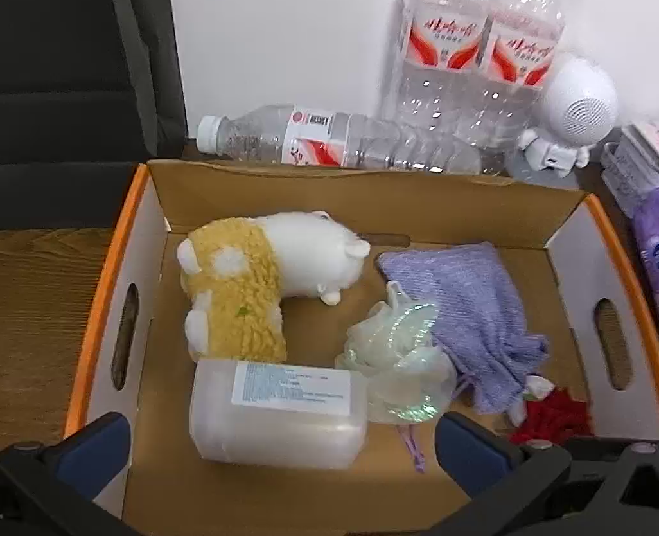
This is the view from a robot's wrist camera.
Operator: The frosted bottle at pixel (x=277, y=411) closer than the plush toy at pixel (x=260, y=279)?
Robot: Yes.
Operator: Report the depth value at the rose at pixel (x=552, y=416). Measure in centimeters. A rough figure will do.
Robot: 25 centimeters.
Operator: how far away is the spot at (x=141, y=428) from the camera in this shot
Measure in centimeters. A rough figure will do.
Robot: 26 centimeters.
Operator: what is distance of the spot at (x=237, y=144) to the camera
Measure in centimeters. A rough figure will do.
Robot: 36 centimeters.
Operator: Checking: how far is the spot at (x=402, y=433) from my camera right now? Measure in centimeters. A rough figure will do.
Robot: 27 centimeters.
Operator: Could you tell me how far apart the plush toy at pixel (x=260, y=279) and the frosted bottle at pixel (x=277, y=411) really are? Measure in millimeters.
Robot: 88 millimeters.
